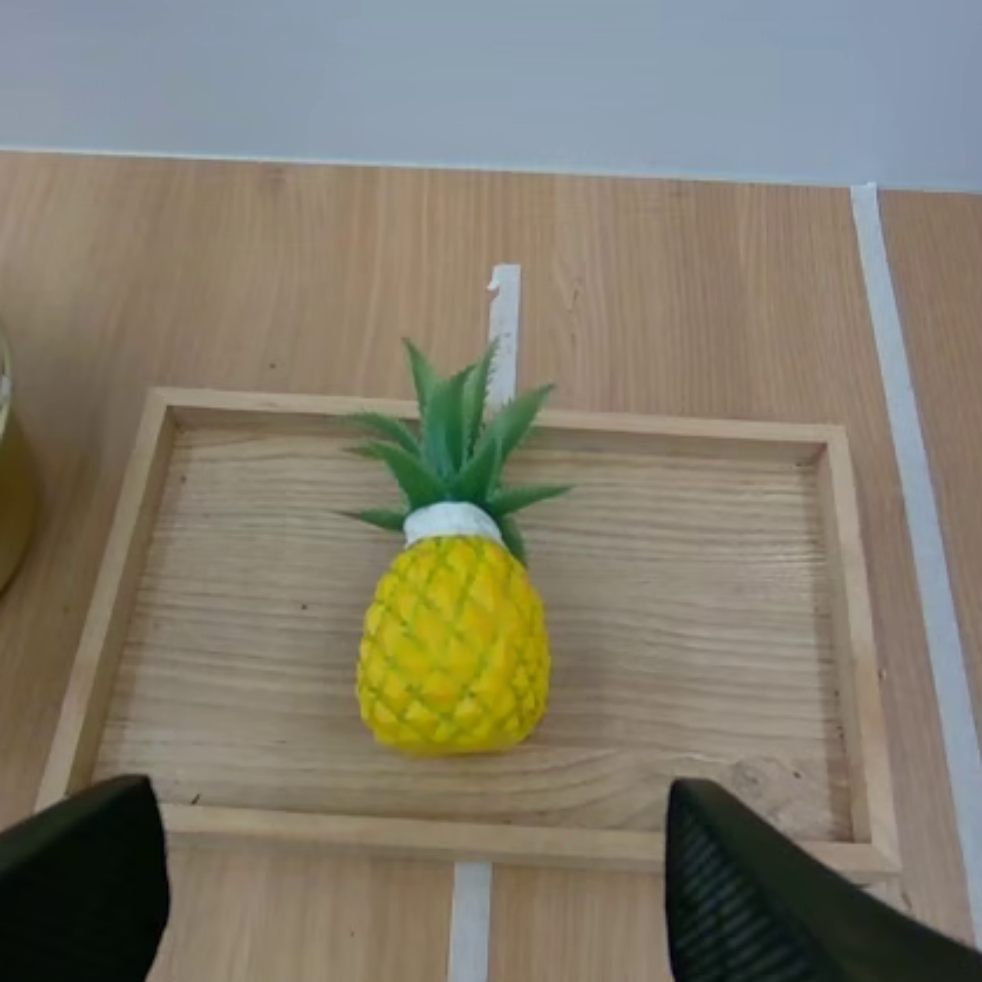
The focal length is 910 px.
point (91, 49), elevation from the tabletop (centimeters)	5.2
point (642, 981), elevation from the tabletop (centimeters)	0.0
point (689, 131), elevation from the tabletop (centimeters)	2.4
